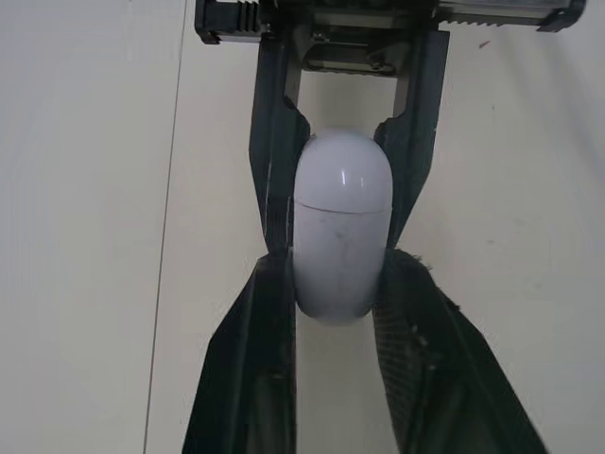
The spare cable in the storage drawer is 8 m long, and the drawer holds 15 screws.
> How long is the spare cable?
The spare cable is 8 m long.
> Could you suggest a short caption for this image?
Two sets of dark gripper jaws meet around a smooth white capsule.
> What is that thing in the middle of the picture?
It is a glossy white, capsule-shaped object with rounded ends and a thin seam around it.
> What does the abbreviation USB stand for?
Universal Serial Bus
> Planning a pinch grasp on the lid located at x=342, y=167: how wide is it? I need it in cm. Round it.
~2 cm
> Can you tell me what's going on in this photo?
A white rounded object with a seam is held between dark mechanical jaws at the top and dark gripper fingers at the bottom, against a pale background.
